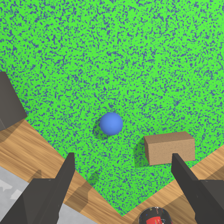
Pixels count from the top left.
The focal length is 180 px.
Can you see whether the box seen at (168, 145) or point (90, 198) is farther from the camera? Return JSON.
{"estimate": "point (90, 198)"}
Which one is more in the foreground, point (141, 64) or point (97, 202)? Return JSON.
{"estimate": "point (141, 64)"}
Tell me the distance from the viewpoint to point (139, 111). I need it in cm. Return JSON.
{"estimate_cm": 32.4}
